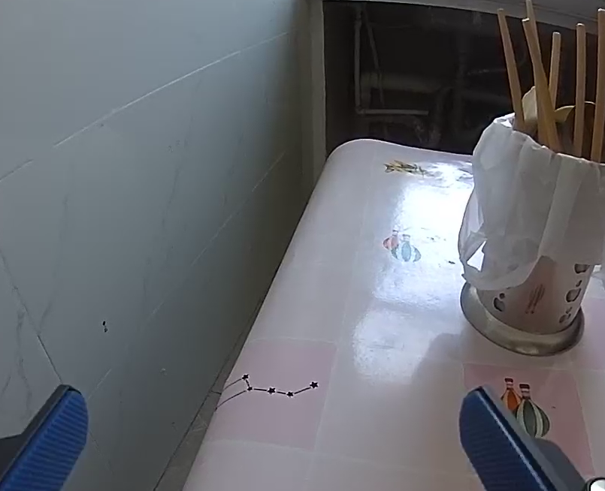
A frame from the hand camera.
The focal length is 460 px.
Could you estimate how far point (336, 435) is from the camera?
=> That's 283 millimeters.
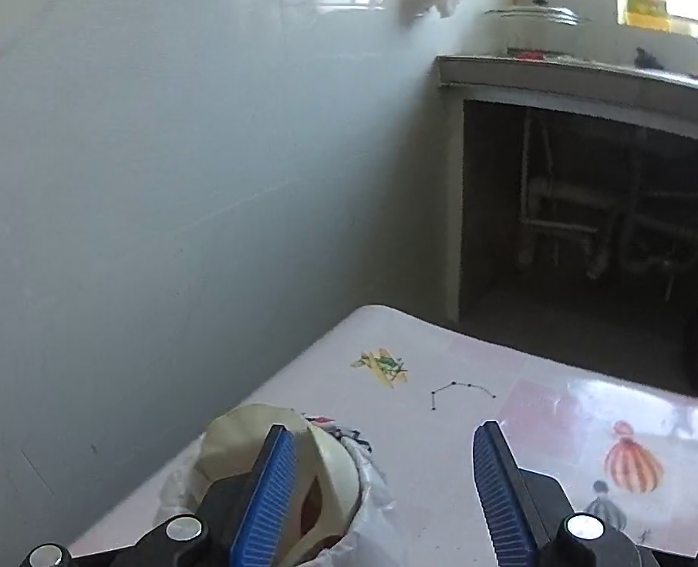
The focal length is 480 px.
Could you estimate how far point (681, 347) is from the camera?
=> That's 1147 millimeters.
